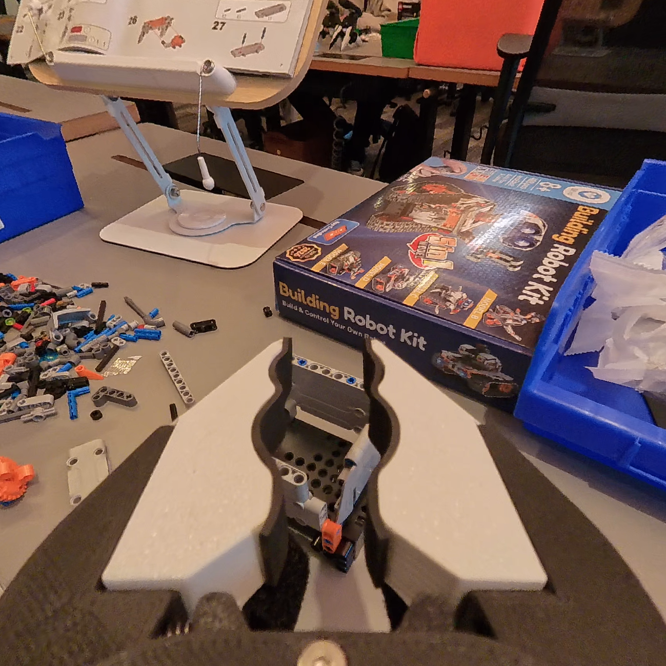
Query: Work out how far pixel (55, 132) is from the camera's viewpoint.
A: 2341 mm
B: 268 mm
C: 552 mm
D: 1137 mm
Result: C
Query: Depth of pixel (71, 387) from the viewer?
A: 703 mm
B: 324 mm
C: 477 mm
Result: B
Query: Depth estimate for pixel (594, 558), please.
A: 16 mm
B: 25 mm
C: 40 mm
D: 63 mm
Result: D
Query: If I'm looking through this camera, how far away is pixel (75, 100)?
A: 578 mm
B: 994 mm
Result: B
